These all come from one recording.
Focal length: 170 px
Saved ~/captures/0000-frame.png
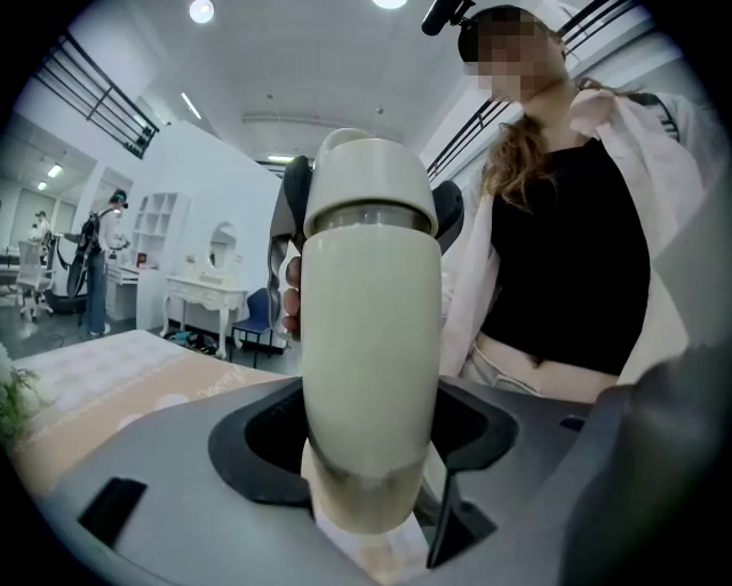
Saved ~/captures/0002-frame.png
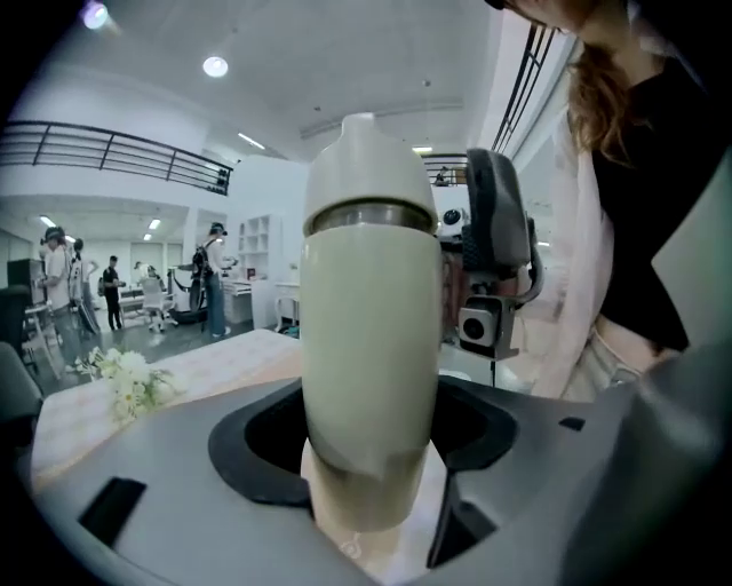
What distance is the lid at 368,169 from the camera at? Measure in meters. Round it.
0.1 m
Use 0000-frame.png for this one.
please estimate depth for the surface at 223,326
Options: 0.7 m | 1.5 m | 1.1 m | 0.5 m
1.5 m
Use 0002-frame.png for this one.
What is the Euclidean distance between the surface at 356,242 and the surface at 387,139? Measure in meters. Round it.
0.1 m
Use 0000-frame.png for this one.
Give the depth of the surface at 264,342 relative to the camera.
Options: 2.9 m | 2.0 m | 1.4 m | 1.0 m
2.0 m
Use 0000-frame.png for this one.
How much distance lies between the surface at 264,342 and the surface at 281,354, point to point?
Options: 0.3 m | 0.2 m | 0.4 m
0.3 m
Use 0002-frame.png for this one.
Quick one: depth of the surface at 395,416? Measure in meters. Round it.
0.1 m
